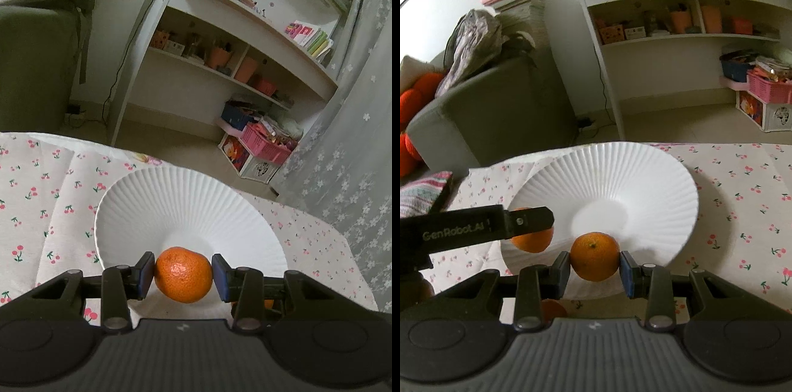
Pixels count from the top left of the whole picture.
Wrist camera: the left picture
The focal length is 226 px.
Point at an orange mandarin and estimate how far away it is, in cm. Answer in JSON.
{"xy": [182, 279], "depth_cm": 13.4}
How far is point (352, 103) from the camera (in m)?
0.712
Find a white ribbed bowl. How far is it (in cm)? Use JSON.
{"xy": [190, 196], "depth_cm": 27.3}
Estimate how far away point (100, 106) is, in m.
0.999
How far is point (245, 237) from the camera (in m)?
0.266
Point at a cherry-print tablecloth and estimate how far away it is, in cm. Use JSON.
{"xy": [3, 211], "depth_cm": 18.0}
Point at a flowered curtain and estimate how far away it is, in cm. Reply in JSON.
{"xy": [371, 150], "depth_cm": 65.5}
